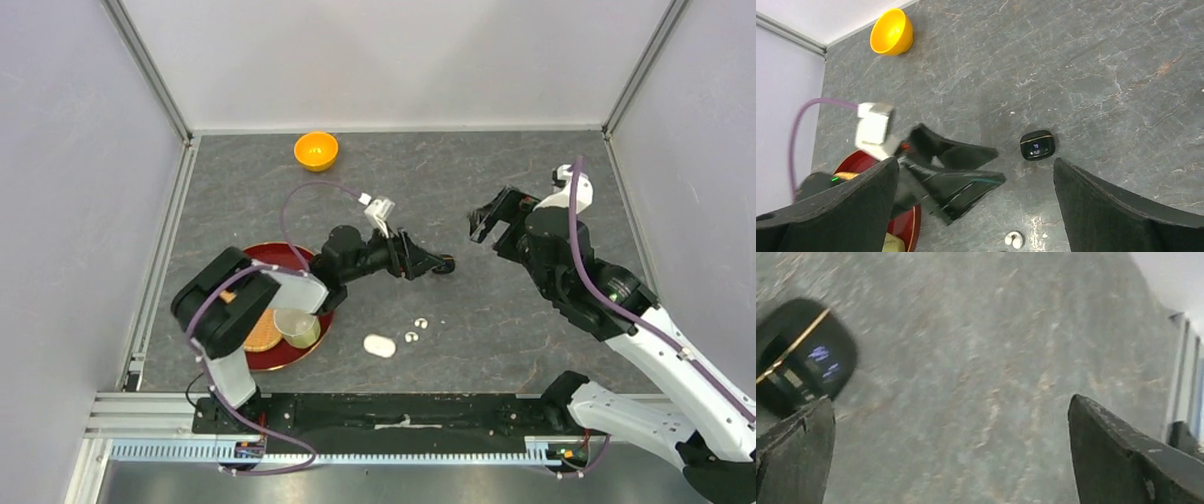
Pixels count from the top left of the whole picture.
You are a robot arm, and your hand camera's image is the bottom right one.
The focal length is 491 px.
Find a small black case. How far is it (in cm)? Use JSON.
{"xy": [796, 357], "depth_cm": 19.6}
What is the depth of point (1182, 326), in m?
0.639
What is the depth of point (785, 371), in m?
0.192
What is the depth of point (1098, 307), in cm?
47.4
